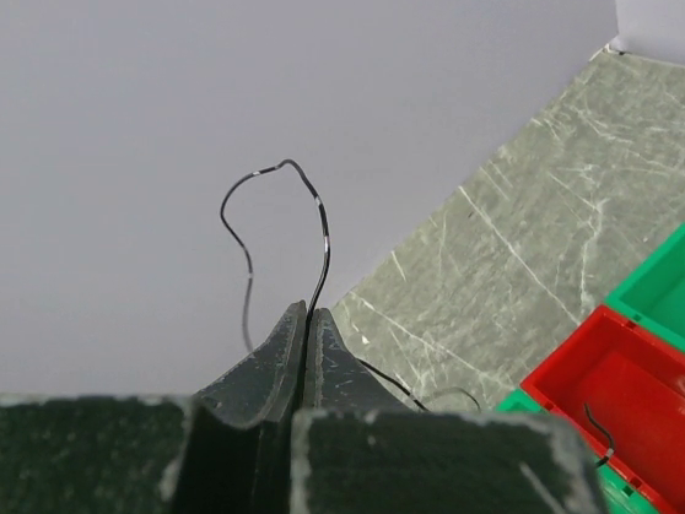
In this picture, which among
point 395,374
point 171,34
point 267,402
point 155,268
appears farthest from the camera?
point 395,374

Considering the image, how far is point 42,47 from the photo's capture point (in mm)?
415

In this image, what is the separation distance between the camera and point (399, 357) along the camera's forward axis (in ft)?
2.155

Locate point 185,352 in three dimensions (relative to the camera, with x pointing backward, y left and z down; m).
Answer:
(-0.669, 0.220, 0.134)

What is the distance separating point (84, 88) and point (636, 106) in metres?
0.716

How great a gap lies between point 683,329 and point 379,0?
19.35 inches

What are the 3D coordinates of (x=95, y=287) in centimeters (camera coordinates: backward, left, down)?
(-55.3, 28.9, 3.6)

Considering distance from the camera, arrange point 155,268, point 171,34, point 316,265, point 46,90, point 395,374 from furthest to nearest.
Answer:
1. point 316,265
2. point 395,374
3. point 155,268
4. point 171,34
5. point 46,90

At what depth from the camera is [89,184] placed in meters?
0.493

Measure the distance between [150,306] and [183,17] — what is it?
33.9 centimetres

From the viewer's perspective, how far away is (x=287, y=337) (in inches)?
4.35

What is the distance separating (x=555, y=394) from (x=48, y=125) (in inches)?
22.76

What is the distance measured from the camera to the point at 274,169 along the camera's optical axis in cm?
59.5

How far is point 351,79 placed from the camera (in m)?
0.585

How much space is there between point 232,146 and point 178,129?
6.5 centimetres

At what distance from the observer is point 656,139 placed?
65.1cm

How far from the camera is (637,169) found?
0.639 meters

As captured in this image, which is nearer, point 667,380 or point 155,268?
point 667,380

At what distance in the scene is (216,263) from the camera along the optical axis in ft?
2.035

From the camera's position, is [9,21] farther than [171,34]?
No

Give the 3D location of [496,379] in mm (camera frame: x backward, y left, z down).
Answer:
(-579, -185, 147)

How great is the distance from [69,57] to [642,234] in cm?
65.4

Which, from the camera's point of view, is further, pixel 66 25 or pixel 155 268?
pixel 155 268
